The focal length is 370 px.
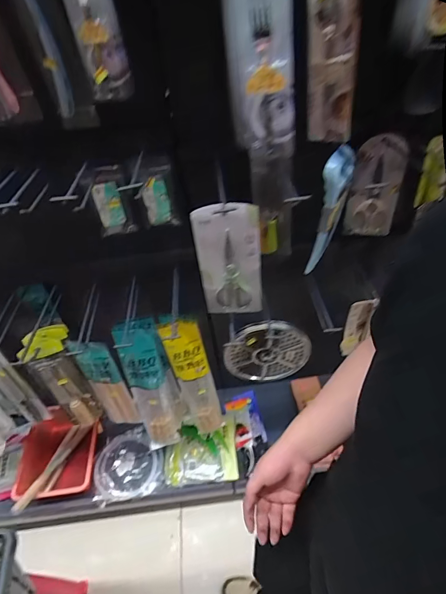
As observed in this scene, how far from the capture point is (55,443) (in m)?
1.478

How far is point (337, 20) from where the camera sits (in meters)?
0.493

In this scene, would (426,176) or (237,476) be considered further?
(237,476)

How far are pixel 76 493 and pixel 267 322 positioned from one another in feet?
3.070

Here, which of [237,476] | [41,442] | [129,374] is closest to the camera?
[129,374]

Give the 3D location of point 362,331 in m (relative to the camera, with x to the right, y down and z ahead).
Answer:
(0.384, 0.095, 1.016)

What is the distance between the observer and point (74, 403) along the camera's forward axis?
98.7 centimetres

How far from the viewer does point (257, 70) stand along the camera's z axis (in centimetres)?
49.3

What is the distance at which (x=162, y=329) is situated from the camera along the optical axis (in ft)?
2.916

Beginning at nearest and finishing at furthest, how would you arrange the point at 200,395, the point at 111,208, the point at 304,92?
the point at 304,92, the point at 111,208, the point at 200,395

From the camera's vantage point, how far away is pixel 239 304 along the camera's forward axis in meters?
0.832

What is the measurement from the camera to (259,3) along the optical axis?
440 mm

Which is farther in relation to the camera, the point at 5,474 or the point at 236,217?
the point at 5,474

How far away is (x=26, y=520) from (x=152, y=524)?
1.464 ft

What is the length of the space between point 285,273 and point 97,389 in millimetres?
679

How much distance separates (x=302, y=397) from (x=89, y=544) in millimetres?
1279

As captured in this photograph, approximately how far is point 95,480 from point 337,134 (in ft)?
4.478

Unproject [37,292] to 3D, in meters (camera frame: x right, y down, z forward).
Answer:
(-0.561, -0.015, 1.116)

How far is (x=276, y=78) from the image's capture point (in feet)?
1.589

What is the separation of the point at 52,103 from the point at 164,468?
1215mm

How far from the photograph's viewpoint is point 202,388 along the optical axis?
3.470 feet

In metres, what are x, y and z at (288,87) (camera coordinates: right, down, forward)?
(0.088, -0.285, 0.500)

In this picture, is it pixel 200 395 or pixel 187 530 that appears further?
pixel 187 530
